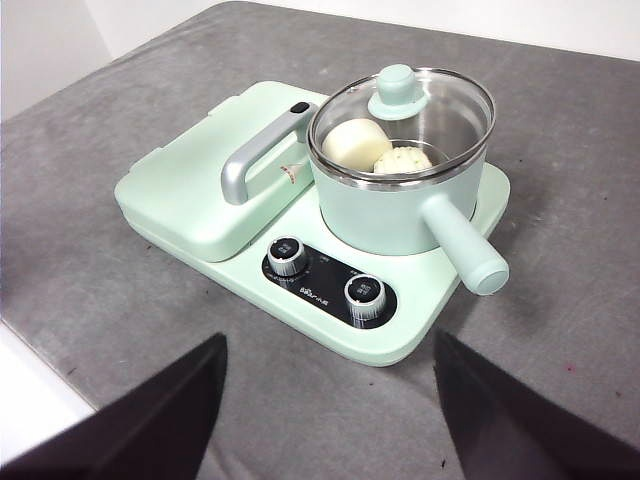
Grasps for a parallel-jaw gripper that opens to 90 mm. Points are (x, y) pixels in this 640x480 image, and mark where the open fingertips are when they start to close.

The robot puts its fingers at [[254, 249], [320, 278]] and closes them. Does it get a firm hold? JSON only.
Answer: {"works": true}

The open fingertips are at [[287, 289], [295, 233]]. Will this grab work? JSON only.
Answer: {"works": false, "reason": "blocked"}

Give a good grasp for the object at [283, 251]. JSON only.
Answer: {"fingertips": [[271, 234], [307, 291]]}

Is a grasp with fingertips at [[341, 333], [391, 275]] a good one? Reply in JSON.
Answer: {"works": false, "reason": "blocked"}

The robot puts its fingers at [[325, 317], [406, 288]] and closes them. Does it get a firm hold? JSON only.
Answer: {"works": true}

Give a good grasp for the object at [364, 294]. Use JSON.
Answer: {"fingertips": [[333, 304], [399, 298]]}

